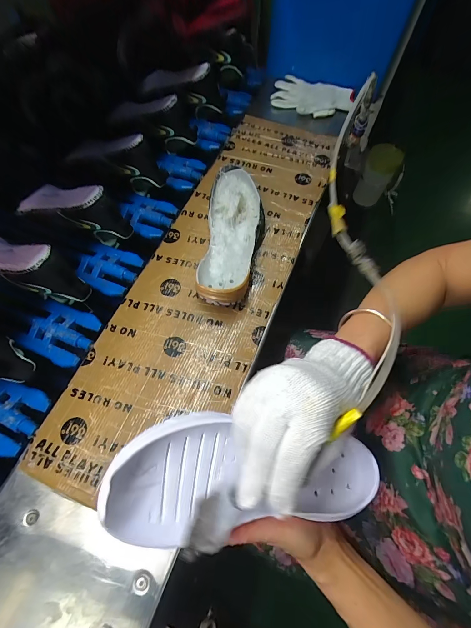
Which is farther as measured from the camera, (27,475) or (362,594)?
(27,475)

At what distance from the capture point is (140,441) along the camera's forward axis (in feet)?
0.731

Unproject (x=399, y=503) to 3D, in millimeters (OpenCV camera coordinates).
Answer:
(186, 215, 326)

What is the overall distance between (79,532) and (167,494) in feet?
0.653

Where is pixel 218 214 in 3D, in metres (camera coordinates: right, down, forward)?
(-0.030, -0.174, 0.503)

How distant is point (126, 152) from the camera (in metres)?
0.524

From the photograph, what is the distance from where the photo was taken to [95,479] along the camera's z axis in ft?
1.180

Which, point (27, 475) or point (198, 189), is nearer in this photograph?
point (27, 475)

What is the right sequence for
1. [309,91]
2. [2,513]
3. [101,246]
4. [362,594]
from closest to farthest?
1. [362,594]
2. [2,513]
3. [101,246]
4. [309,91]

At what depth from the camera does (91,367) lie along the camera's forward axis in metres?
0.420

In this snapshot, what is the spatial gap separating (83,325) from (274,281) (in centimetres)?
33.4

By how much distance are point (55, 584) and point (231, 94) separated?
992mm

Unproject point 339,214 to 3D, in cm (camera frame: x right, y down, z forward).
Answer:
(15.1, -14.4, 41.5)

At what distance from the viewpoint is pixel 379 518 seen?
0.350m

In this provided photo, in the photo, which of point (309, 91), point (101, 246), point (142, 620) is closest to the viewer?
point (142, 620)

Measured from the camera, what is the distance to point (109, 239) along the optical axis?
57.6 centimetres

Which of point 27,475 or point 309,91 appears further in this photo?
point 309,91

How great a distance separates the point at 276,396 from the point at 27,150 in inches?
30.80

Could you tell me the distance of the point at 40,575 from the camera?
32.3cm

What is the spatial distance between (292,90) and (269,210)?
1.227 ft

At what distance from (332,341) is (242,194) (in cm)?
31.4

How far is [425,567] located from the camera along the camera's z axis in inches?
12.25

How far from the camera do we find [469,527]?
19.9cm
